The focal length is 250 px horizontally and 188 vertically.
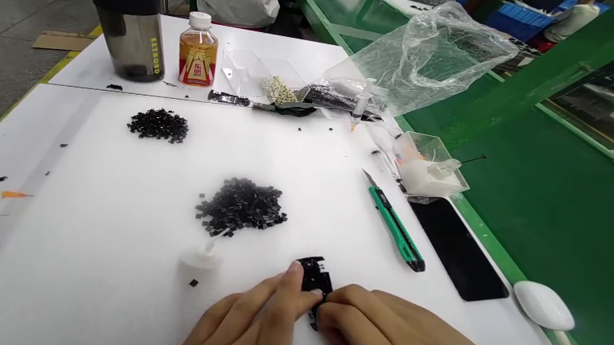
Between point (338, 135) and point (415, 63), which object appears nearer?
point (415, 63)

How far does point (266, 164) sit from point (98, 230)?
0.634ft

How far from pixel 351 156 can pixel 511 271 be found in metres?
0.274

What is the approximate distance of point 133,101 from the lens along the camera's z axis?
298 mm

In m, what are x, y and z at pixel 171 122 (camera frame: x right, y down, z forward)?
(-0.177, -0.086, 0.297)

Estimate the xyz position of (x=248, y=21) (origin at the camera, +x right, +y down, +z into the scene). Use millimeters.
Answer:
(-286, -988, 1129)

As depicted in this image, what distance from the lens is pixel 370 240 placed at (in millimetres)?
300

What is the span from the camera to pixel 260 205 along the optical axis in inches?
10.66

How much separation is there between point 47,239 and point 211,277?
0.486 feet

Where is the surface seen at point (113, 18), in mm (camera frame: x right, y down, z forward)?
(-256, -272, 273)

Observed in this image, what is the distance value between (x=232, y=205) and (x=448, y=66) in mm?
418

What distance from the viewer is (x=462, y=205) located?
444 millimetres

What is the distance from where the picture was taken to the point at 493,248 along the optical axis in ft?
1.319

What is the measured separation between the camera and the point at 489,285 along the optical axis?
33.7 cm

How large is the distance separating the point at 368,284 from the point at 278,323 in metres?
0.123

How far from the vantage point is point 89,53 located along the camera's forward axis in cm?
36.7

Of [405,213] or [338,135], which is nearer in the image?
[405,213]

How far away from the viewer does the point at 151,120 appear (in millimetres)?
288

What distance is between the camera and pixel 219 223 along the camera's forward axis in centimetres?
24.4

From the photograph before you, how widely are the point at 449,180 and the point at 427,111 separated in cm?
35.7
